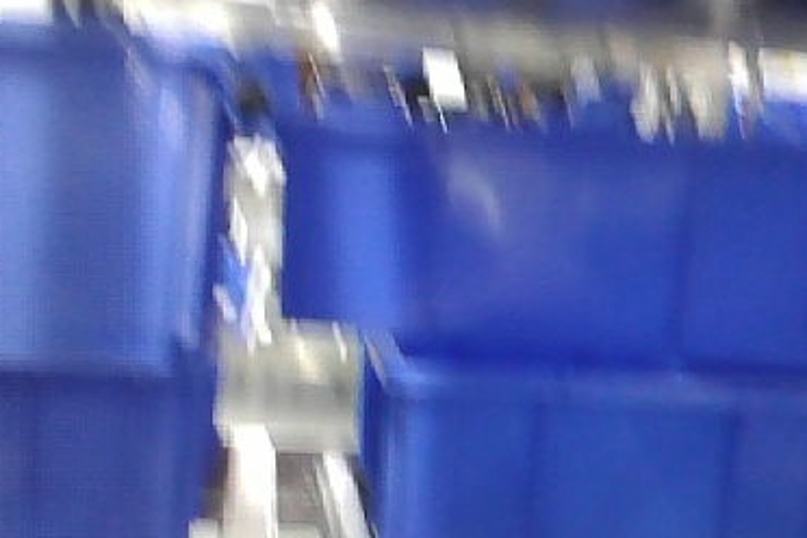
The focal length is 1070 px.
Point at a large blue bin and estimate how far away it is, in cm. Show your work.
Position in the image: (469, 239)
Opposite edges: (567, 359), (588, 130)
Span in pixels = sqrt((588 - 567)^2 + (359 - 130)^2) = 230 px
Physical span: about 16.0 cm
Distance = focal length * physical span / span in pixels = 1070 * 16.0 / 230 = 74.4 cm
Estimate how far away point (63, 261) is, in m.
0.561
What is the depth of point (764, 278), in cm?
76.4
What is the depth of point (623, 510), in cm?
74.5
